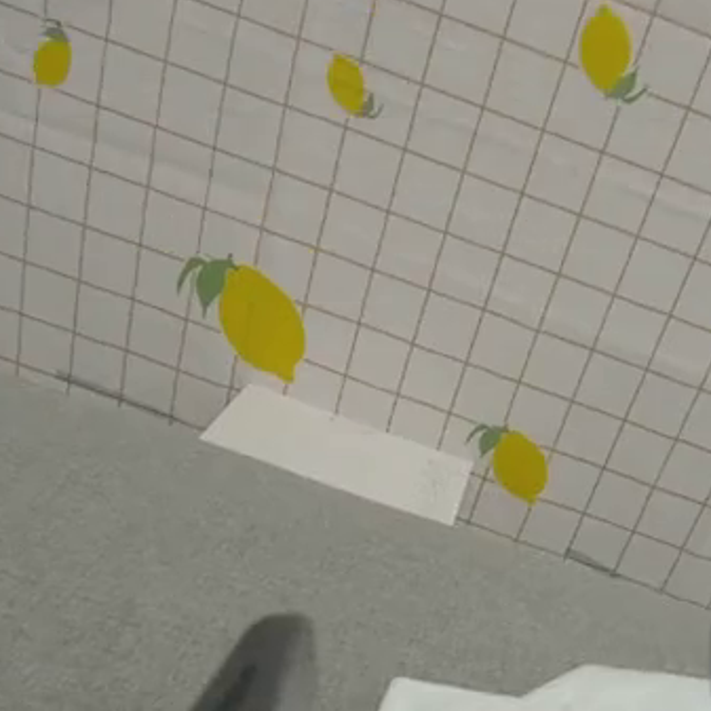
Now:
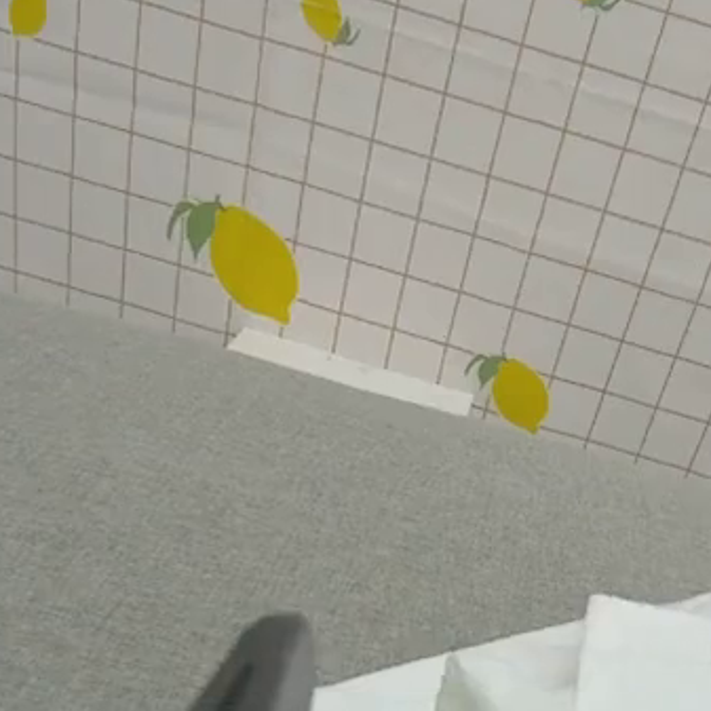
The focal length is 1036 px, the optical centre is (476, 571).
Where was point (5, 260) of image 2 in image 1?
[11, 302]
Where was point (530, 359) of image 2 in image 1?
[532, 432]
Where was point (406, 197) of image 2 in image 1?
[418, 268]
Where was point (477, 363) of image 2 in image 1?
[479, 433]
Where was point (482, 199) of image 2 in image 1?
[494, 275]
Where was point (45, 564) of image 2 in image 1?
out of view
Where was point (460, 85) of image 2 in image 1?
[479, 164]
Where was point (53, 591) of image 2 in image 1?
out of view
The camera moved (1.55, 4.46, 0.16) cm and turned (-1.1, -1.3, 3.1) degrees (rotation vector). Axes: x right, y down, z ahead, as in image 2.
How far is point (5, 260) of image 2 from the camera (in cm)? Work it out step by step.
Same point in image 1: (11, 302)
Lens distortion: small
Without the rotation = (11, 302) rotated by (1.1, 1.3, -3.1) degrees = (22, 308)
Shift in y = 308 - 260 = 48 px
Pixels from centre = 308 - 571 = -263 px
Depth = (focal length * move down - pixels from centre * move ahead) / shift = (1036 * 4.46 - (-263) * 0.16) / 48 = (4620.56 - (-42.08)) / 48 = 4662.64 / 48 = 97.1 cm
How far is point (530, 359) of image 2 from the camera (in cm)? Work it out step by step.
Same point in image 1: (532, 432)
Lens distortion: small
Without the rotation = (532, 432) rotated by (1.1, 1.3, -3.1) degrees = (548, 408)
Shift in y = 408 - 359 = 49 px
Pixels from centre = 408 - 571 = -163 px
Depth = (focal length * move down - pixels from centre * move ahead) / shift = (1036 * 4.46 - (-163) * 0.16) / 49 = (4620.56 - (-26.08)) / 49 = 4646.64 / 49 = 94.8 cm
